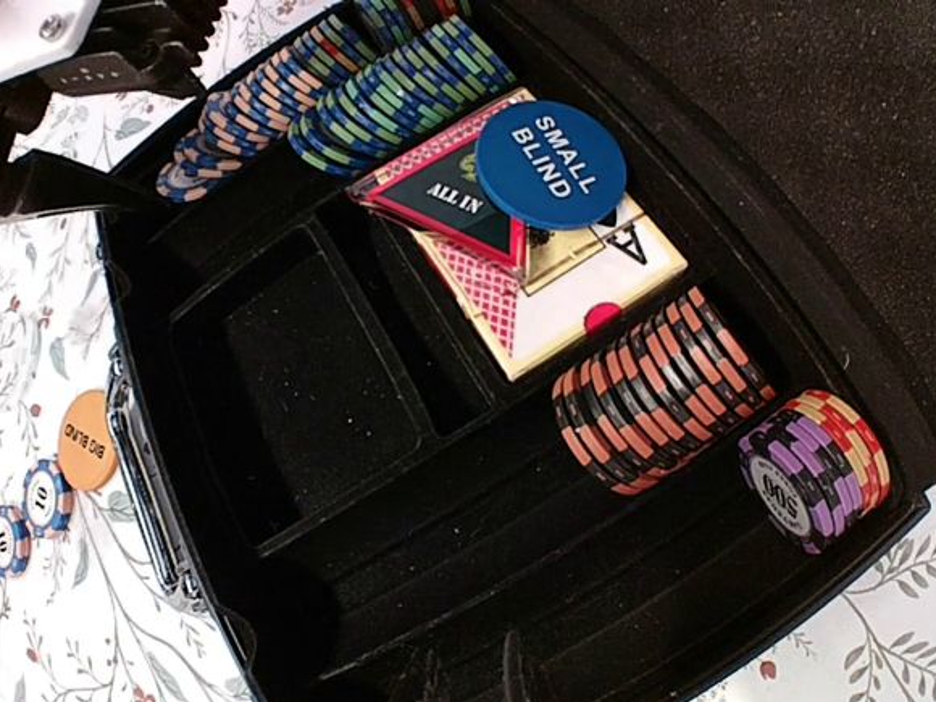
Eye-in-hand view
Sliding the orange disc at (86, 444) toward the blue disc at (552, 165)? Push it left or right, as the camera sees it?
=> right
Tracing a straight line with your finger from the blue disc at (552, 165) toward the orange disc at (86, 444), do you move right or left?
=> left
